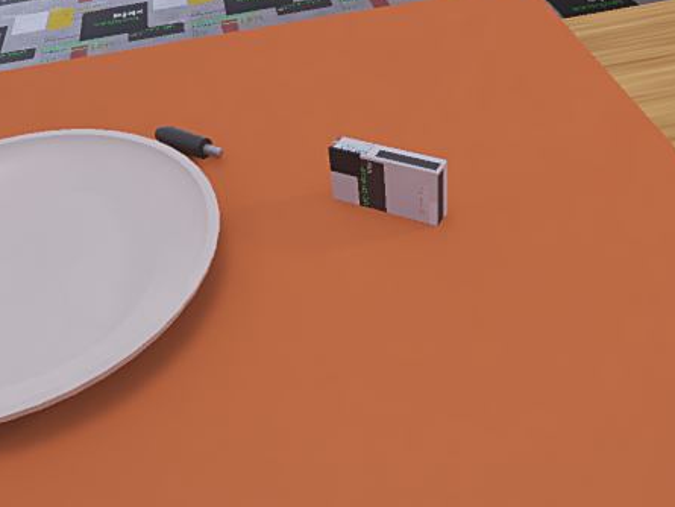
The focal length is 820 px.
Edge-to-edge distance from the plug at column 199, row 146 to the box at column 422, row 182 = 7.1 cm
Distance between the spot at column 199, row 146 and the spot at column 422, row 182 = 13.1 cm
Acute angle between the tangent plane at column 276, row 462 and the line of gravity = 90 deg
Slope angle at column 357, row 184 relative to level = 90 deg
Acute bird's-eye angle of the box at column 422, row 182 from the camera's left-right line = 29 deg
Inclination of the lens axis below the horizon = 41 deg
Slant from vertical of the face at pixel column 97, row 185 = 71 deg
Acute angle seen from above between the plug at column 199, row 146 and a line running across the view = 34 deg
